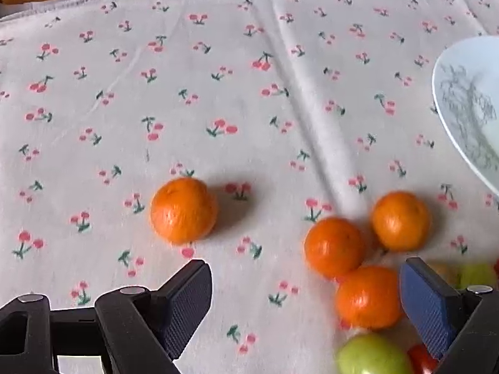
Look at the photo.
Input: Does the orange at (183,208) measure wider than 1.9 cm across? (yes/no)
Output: Yes.
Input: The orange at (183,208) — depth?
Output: Roughly 20.7 cm.
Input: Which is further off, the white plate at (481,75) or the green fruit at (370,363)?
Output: The white plate.
